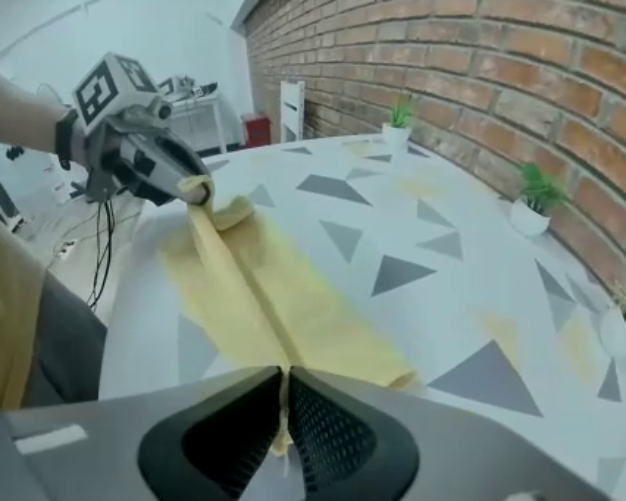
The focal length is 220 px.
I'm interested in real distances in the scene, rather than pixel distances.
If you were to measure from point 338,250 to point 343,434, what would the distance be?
7.35 inches

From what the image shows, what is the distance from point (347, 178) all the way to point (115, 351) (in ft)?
1.259

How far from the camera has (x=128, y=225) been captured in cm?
144.2

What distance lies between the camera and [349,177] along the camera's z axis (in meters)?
0.368

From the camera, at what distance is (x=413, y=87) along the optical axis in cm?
44.8

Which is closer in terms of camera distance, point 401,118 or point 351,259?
point 351,259

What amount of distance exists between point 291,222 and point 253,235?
52mm

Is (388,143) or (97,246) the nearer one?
(388,143)

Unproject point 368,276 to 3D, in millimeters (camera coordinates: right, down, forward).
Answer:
(54, 25, 211)

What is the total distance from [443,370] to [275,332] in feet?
0.439

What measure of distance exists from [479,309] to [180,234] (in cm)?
34.5

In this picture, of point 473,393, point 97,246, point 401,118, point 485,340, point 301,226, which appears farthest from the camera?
point 97,246

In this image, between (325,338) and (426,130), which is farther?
(426,130)

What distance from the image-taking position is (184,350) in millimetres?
149

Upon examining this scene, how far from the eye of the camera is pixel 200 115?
194.8cm

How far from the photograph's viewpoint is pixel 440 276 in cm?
21.3

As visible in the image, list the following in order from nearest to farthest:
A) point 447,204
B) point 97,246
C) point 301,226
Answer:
point 301,226 → point 447,204 → point 97,246

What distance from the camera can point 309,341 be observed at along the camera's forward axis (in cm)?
16.0

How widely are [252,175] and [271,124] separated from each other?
63.90 inches

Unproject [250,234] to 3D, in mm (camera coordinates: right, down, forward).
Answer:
(-72, -19, 247)

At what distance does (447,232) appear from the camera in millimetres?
266

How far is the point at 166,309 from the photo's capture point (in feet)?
0.574

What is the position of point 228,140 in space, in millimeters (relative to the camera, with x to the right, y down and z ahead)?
(-977, -1321, 2357)
